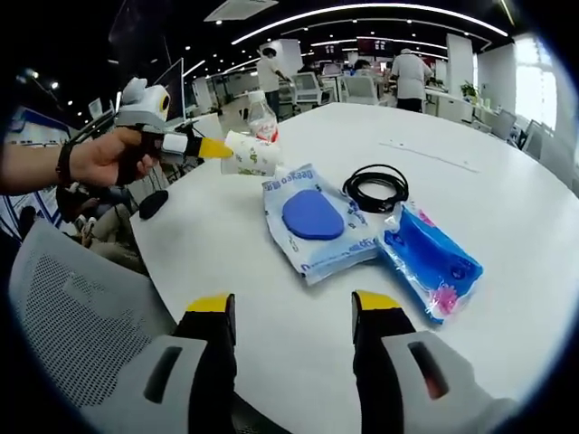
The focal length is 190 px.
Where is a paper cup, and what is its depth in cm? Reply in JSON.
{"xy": [256, 157], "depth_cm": 25.4}
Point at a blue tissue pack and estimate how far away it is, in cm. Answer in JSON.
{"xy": [437, 270], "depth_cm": 15.5}
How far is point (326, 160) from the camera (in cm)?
41.3
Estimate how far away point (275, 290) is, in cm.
19.9
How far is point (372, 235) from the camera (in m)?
0.226
